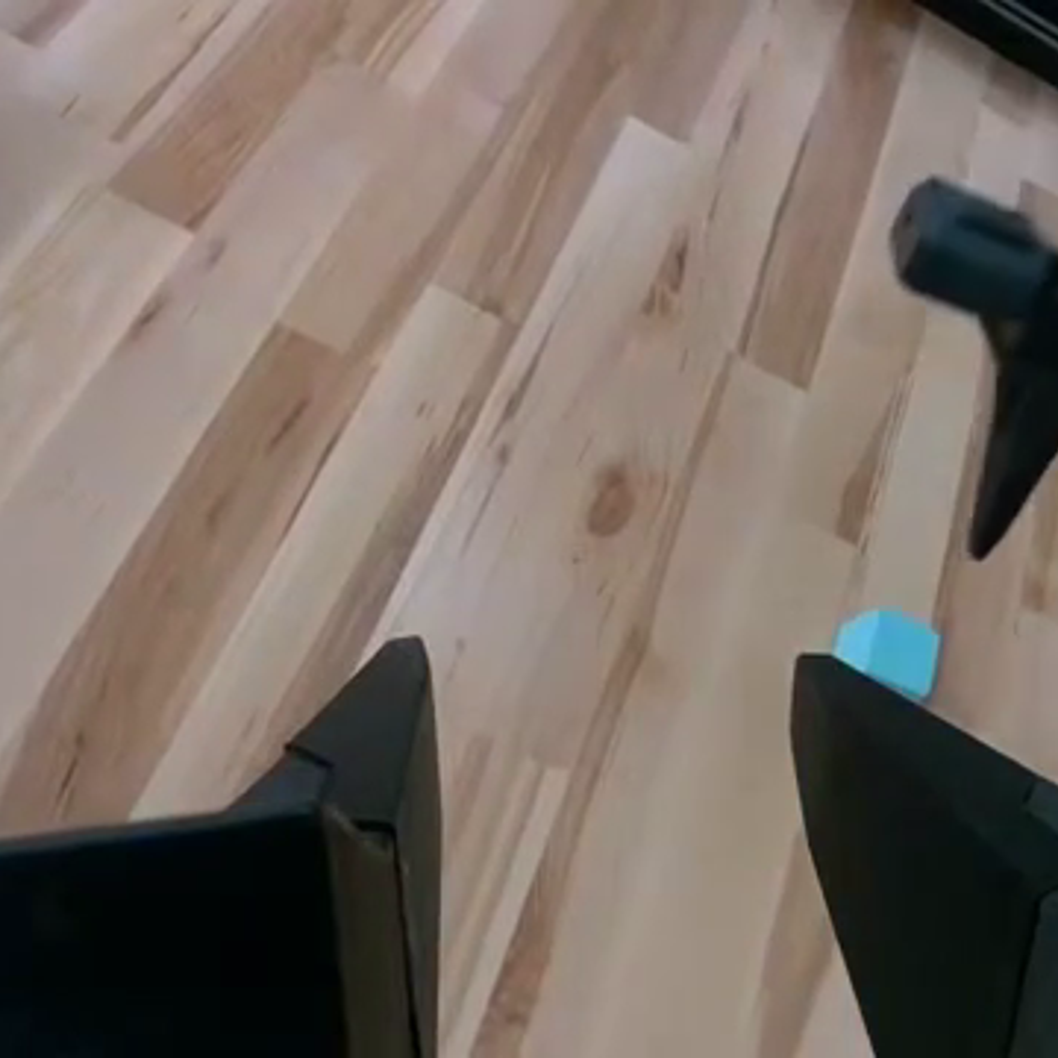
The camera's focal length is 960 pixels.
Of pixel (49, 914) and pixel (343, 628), pixel (49, 914) is higher.
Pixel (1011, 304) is 18.1 cm above the tabletop.
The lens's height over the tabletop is 35.1 cm.
